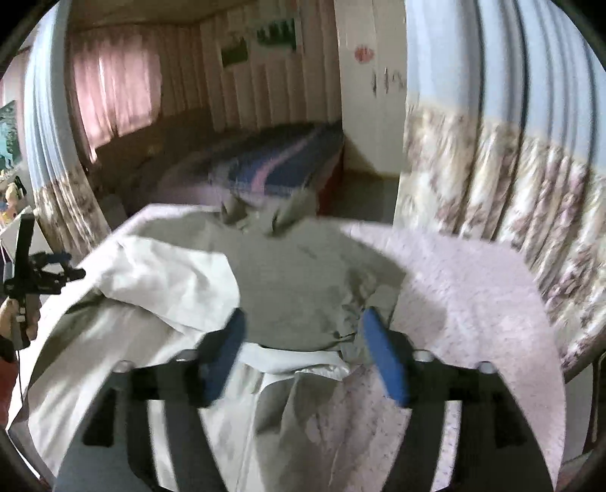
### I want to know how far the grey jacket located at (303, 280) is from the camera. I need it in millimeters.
Around 226 millimeters.

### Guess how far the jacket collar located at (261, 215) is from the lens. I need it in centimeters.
The depth is 42.2 centimeters.

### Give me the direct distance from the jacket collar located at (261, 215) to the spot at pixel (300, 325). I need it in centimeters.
Straight line: 26.1 centimeters.

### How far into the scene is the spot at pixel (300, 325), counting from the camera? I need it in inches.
The spot at pixel (300, 325) sits about 8.3 inches away.

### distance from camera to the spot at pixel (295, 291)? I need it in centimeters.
The camera is 22.7 centimeters from the spot at pixel (295, 291).

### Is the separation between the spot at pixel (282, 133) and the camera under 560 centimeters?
yes

